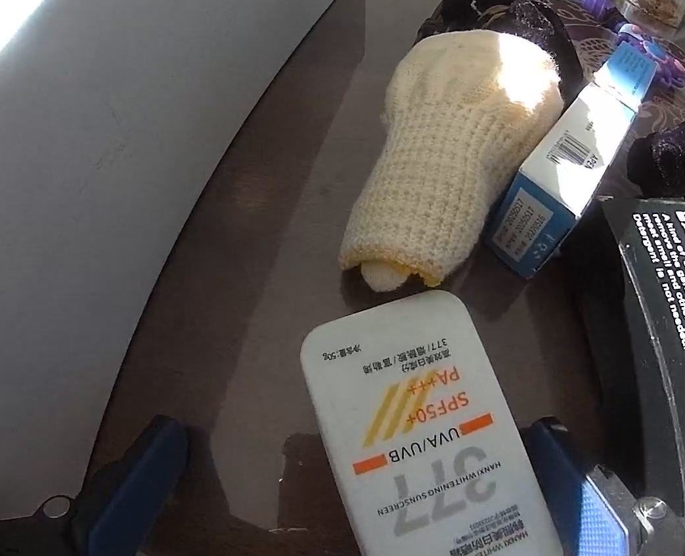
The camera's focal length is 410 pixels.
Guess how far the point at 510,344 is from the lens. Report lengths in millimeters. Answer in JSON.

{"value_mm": 120}

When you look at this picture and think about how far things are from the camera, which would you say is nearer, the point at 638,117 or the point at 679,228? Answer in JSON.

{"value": "point at 679,228"}

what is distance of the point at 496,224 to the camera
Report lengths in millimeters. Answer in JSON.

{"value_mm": 123}

